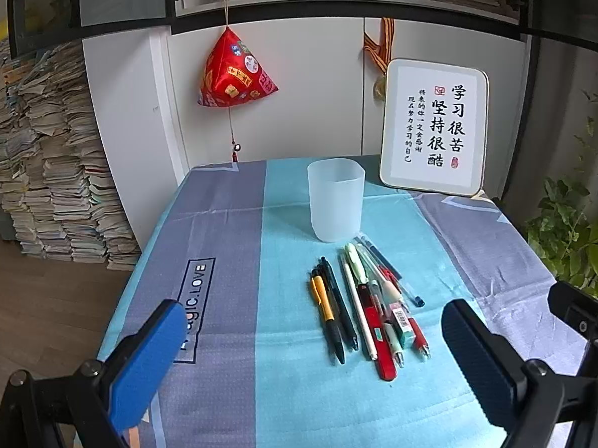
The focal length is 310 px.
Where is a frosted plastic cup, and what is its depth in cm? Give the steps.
Pixel: (343, 216)
Edge pixels: (335, 158), (340, 240)
Size in pixels = sqrt((340 - 335)**2 + (240 - 158)**2) = 82 px
True size ~ 11.3 cm
Depth = focal length * true size / size in pixels = 310 * 11.3 / 82 = 42.7 cm
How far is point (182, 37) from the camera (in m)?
0.652
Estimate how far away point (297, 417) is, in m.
0.224
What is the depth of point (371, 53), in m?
0.706
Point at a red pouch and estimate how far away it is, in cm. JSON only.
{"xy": [235, 78], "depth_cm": 61.3}
